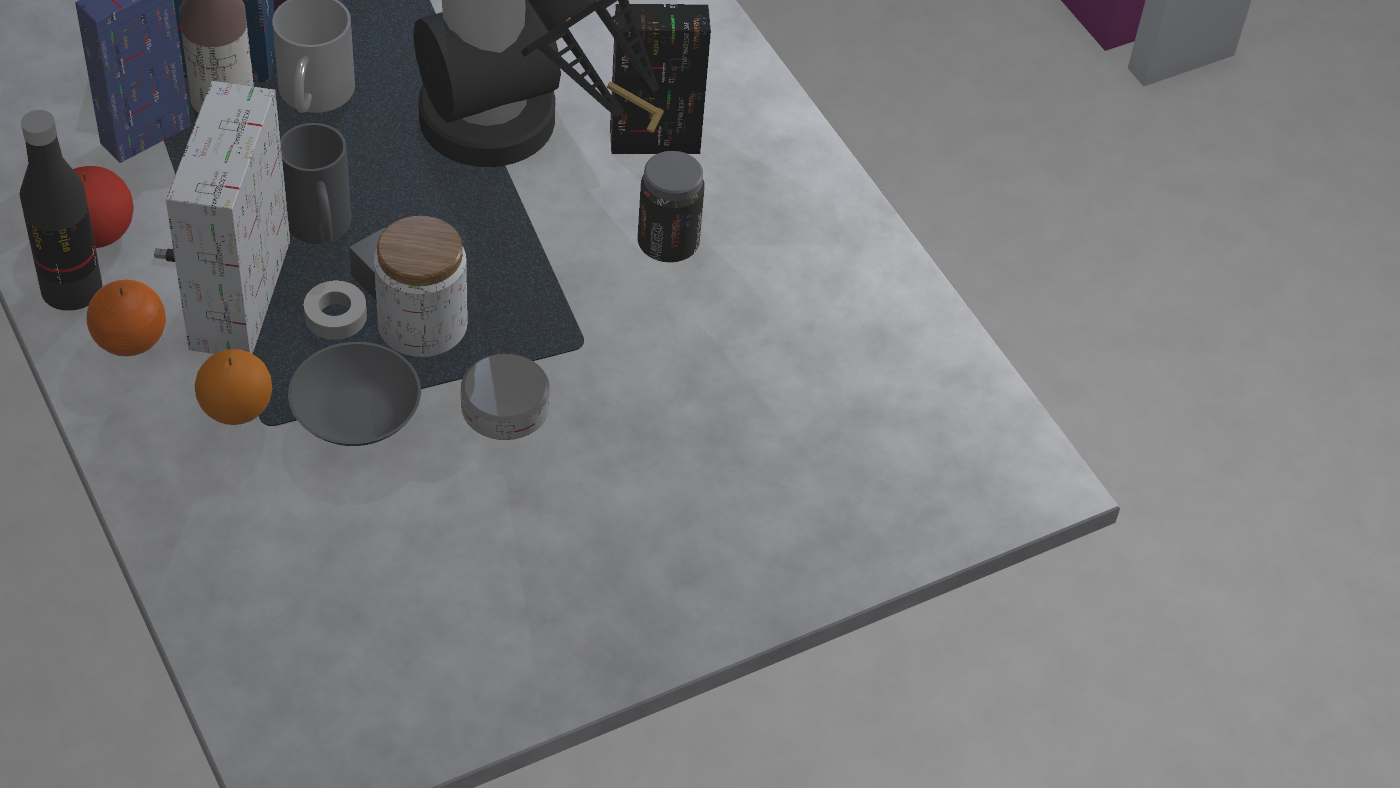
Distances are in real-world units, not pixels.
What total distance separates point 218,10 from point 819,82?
167.2 centimetres

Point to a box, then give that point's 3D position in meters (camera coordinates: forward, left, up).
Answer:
(675,75), at (2.536, 0.025, 0.326)

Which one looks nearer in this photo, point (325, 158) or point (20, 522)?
point (325, 158)

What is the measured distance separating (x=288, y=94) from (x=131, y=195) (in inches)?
8.95

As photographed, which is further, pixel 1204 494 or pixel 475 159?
pixel 1204 494

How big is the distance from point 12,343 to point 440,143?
48.67 inches

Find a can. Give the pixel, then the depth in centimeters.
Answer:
[505,396], 236.0 centimeters

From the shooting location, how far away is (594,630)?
2240mm

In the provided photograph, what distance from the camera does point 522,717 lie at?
2.18 meters

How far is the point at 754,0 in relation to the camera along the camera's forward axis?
4.13 m

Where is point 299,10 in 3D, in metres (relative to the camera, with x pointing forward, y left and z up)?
(2.616, 0.422, 0.404)

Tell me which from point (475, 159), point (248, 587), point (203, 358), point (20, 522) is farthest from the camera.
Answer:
point (20, 522)

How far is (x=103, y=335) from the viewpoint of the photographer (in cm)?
236.4

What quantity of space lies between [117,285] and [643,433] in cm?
52.3

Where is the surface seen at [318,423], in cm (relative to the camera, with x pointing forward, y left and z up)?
(235.8, 36.3, -2.8)

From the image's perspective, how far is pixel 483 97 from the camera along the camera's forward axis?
252.6cm

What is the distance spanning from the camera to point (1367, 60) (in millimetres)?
4130

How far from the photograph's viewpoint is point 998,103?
4.01 metres

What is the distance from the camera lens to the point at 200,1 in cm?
248.7
